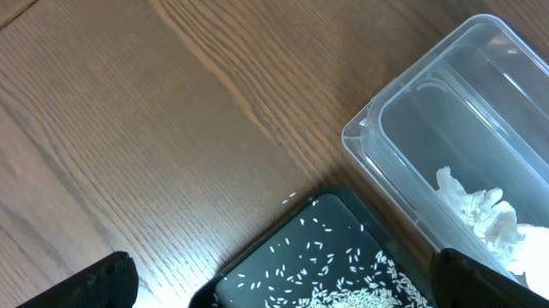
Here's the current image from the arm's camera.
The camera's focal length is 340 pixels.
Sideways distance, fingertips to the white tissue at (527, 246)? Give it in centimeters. 22.2 centimetres to the right
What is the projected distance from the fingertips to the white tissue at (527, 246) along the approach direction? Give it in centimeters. 15.9 centimetres
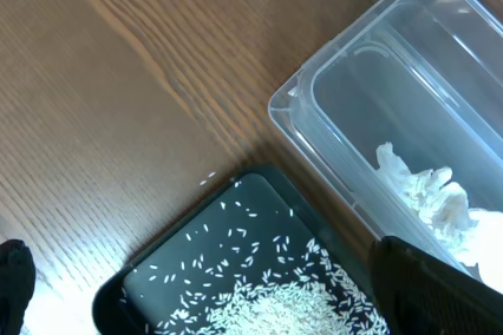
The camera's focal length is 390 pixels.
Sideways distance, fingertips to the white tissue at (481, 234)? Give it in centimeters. 22.2 centimetres to the right
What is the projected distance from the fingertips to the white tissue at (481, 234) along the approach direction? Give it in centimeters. 15.9 centimetres
